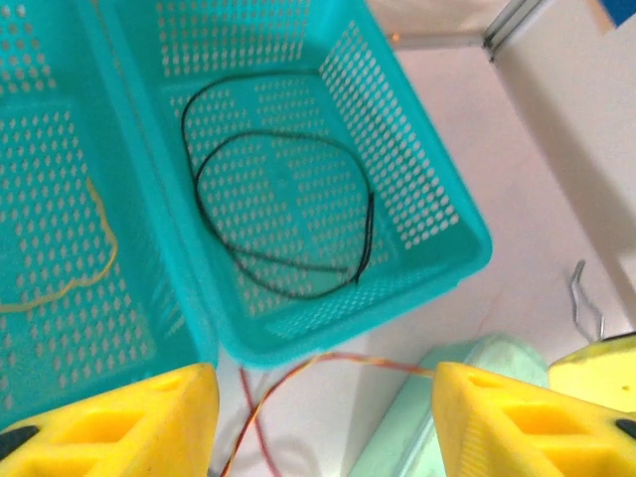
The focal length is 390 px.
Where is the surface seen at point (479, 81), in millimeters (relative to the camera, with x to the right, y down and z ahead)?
(251, -243, 605)

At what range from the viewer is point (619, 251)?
23.47 inches

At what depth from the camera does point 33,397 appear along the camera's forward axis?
0.302 metres

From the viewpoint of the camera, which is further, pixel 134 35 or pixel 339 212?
pixel 339 212

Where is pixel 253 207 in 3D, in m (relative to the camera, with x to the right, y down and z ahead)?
(-0.068, -0.032, 0.413)

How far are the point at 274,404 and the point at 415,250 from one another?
21.4 centimetres

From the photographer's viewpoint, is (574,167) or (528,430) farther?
(574,167)

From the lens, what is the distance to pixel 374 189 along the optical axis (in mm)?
458

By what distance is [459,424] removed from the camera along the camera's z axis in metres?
0.077

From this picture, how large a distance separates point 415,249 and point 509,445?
0.377 meters

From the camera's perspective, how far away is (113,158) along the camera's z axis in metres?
0.336

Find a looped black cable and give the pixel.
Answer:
(279, 220)

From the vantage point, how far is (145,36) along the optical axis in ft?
1.205

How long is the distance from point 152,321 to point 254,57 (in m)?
0.311

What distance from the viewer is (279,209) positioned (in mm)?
421

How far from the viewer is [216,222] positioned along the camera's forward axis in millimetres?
395

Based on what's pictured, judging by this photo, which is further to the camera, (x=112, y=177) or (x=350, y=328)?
(x=112, y=177)

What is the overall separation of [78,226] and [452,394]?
368 millimetres
